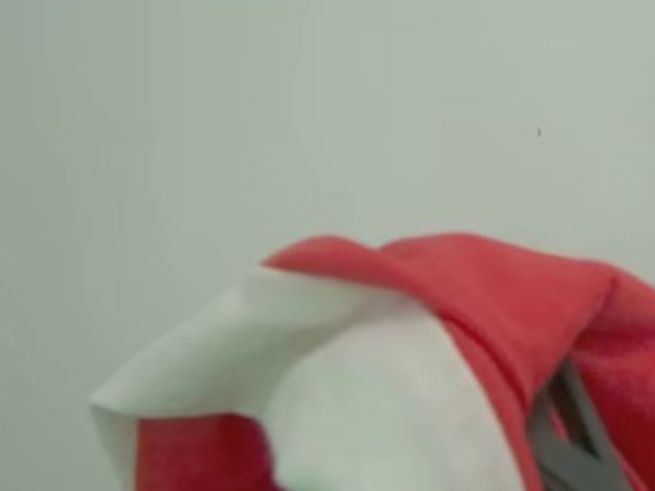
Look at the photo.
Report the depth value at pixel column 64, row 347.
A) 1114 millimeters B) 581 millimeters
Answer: B)
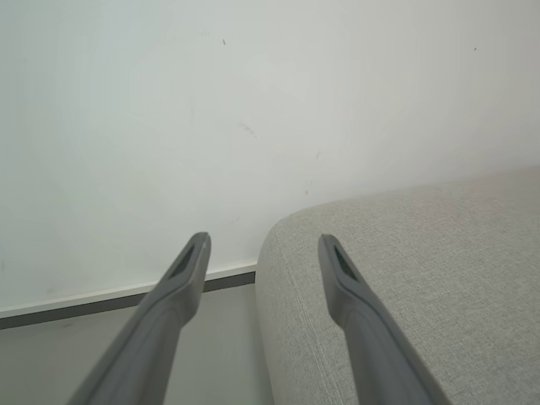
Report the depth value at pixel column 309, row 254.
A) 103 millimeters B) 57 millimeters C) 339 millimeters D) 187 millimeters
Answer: C)
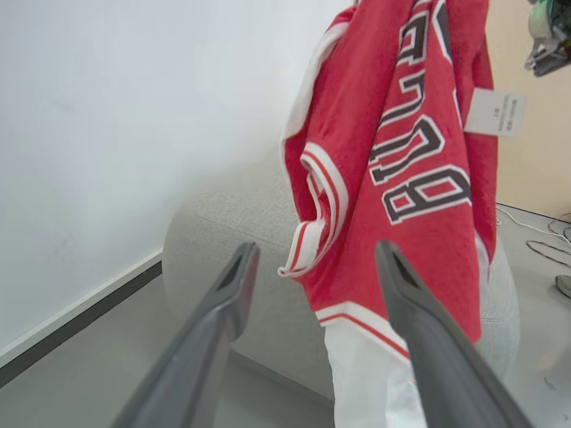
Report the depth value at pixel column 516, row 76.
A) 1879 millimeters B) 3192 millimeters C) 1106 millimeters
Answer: C)
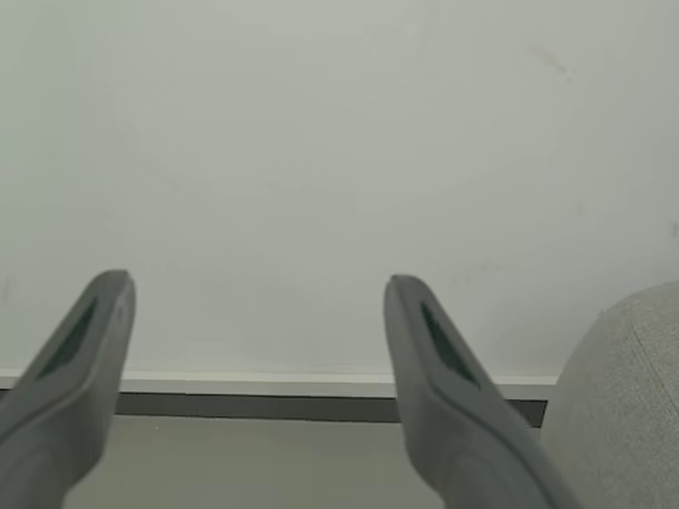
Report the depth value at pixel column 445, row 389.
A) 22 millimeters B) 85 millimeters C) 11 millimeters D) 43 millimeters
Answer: B)
